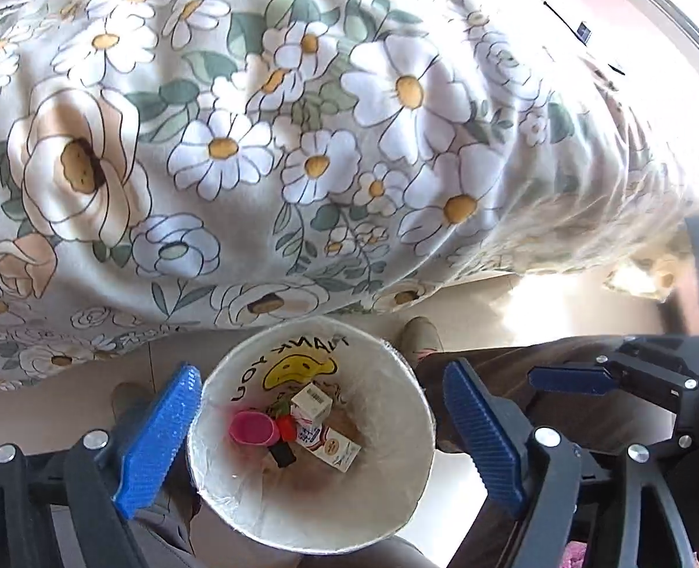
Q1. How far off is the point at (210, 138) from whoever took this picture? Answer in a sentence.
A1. It's 14.7 cm away.

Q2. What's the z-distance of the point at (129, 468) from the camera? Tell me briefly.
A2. Around 6.1 cm.

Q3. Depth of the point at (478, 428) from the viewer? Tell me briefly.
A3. Roughly 8.8 cm from the viewpoint.

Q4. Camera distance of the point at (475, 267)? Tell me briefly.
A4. 40.5 cm or so.

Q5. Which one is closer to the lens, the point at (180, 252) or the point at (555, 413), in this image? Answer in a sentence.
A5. The point at (180, 252) is closer.

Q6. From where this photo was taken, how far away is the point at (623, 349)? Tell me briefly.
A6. 17.1 cm from the camera.

